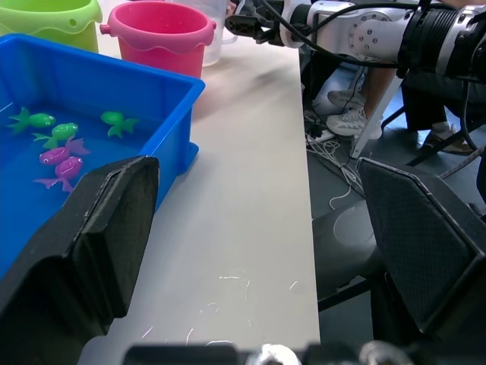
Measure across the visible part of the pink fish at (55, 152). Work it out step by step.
Real size ≈ 3.8 cm
Edge pixels: (39, 158), (82, 144)
Apparent size = √((82 - 39)² + (158 - 144)²) = 45 px
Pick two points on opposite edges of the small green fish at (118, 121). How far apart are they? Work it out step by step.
Real size ≈ 2.2 cm
Edge pixels: (117, 135), (120, 113)
Apparent size = √((120 - 117)² + (135 - 113)²) = 22 px
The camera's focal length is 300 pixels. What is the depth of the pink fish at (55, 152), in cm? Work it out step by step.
Depth = focal length × real size / apparent size = 300 × 3.8 / 45 = 25.3 cm
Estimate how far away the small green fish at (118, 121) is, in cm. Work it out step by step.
Depth = focal length × real size / apparent size = 300 × 2.2 / 22 = 30.0 cm
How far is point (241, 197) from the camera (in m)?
0.288
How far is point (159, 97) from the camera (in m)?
0.279
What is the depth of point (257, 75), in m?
0.467
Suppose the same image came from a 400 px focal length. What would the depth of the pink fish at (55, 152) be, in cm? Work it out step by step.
Depth = focal length × real size / apparent size = 400 × 3.8 / 45 = 33.8 cm
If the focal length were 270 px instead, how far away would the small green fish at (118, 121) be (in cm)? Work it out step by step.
Depth = focal length × real size / apparent size = 270 × 2.2 / 22 = 27.0 cm
